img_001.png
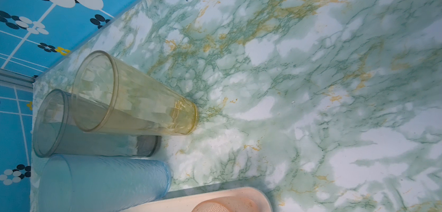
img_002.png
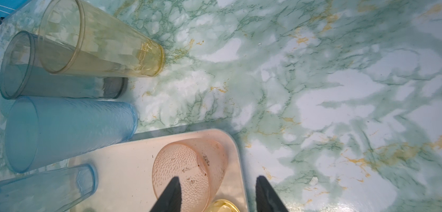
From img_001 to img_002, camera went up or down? down
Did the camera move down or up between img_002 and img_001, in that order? up
